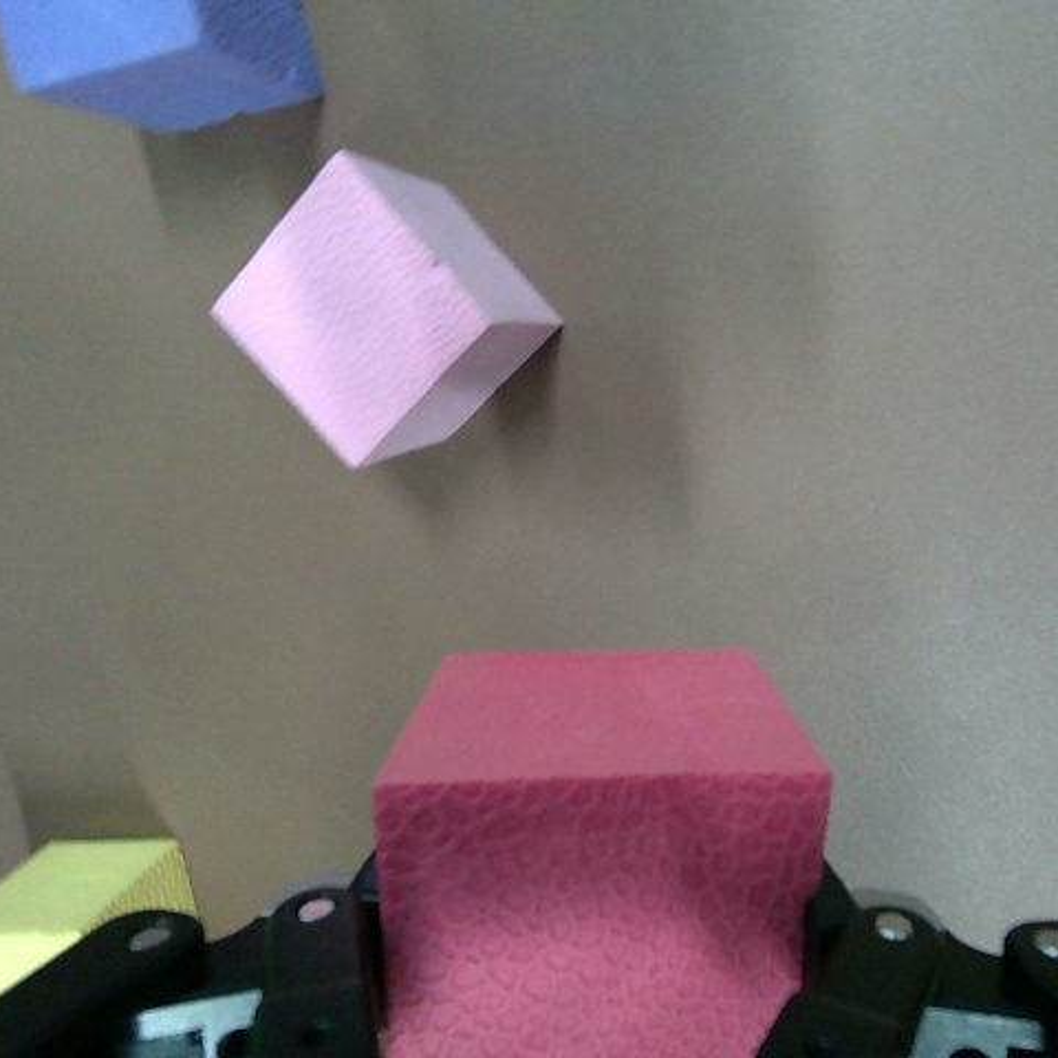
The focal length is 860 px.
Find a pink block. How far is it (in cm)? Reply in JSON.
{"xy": [600, 821], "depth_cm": 10.9}
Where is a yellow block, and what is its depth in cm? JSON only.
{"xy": [71, 887], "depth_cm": 34.5}
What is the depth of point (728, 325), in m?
0.271
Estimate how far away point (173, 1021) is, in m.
0.101
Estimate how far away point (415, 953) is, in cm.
11.1
